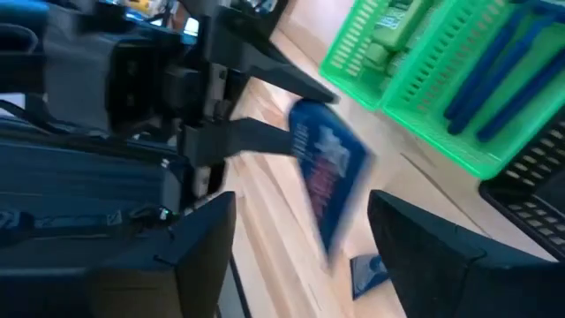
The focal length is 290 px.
Judging by the wrist camera, the tool tip reaches alignment with the green bottle seen at (x=395, y=26) by moving up.
The distance between the camera and the green bottle seen at (x=395, y=26) comes out to 0.286 metres.
Compared with the jaws, the green bottle seen at (x=395, y=26) is off to the right.
The approach-axis offset between the TCP and the black basket seen at (x=524, y=193) is 0.090 metres.
Measured against the claw, the black basket seen at (x=524, y=193) lies right.
